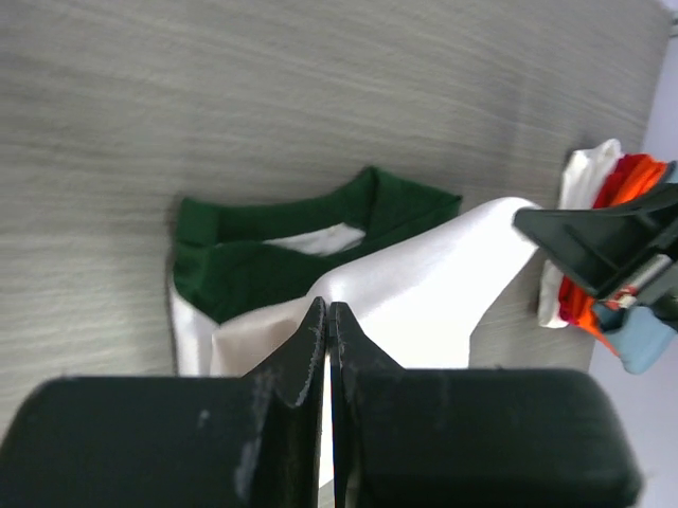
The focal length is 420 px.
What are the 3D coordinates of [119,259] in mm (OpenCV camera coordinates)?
(-122, 2, 228)

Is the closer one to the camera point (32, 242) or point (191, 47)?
point (32, 242)

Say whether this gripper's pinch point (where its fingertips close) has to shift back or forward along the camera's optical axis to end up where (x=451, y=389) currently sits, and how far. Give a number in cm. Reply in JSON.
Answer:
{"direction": "back", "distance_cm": 11.6}

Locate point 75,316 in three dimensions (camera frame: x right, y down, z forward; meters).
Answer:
(-0.142, 0.033, 0.222)

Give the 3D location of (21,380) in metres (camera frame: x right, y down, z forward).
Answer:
(-0.165, 0.064, 0.213)

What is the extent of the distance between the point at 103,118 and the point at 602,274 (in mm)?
340

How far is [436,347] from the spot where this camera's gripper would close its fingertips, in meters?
0.129

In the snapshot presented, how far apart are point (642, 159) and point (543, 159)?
109 millimetres

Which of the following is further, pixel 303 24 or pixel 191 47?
pixel 303 24

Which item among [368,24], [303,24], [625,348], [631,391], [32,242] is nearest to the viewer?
[32,242]

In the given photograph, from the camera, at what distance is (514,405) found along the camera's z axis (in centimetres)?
3.3

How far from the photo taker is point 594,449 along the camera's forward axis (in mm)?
31

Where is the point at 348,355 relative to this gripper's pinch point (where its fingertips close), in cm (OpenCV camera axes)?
(0.5, 0.4, -5.8)

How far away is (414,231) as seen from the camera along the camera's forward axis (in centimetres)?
34.9

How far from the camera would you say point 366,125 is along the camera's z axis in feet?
1.006

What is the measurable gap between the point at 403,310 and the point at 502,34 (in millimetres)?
296

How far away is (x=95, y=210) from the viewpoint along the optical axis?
0.216 metres

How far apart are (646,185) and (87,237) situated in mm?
517

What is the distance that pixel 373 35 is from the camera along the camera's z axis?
11.54 inches

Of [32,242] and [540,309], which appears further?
[540,309]

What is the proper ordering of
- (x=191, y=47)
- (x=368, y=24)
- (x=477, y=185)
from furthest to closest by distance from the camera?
1. (x=477, y=185)
2. (x=368, y=24)
3. (x=191, y=47)

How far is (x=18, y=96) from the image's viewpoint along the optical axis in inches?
7.42

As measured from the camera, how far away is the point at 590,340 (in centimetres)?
64.8

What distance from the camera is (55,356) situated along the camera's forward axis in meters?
0.220

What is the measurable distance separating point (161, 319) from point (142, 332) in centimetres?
1.3

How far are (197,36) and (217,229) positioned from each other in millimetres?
108

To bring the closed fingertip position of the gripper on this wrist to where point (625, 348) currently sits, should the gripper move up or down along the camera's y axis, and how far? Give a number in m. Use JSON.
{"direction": "down", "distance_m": 0.087}
